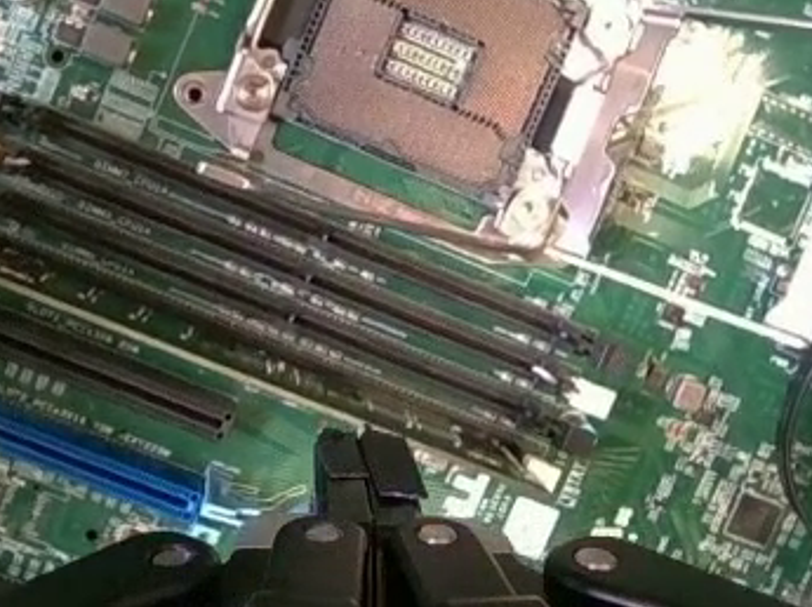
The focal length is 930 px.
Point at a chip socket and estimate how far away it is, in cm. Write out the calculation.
Position in the image: (427, 57)
Opposite edges: (313, 10), (545, 109)
Apparent span = √((545 − 313)² + (109 − 10)²) = 252 px
Real span ≈ 5.9 cm
Distance from the camera = focal length × real span / apparent span = 930 × 5.9 / 252 = 21.8 cm
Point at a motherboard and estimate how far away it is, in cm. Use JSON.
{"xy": [161, 139], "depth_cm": 21.6}
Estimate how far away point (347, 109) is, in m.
0.21
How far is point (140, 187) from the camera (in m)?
0.21
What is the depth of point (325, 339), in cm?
21.7
